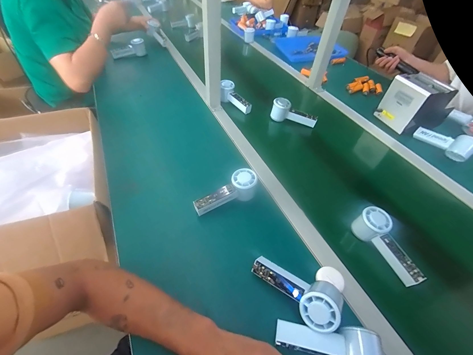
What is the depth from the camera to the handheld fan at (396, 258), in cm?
45.1
